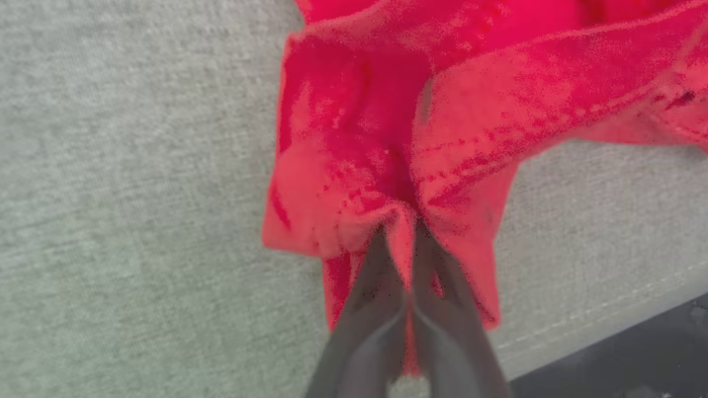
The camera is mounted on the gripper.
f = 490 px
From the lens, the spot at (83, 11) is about 0.11 meters away.
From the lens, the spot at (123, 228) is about 0.12 meters away.
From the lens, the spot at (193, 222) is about 0.12 meters away.
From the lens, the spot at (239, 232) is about 0.12 meters away.
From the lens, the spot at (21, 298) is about 0.11 meters away.
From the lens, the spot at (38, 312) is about 0.12 meters away.
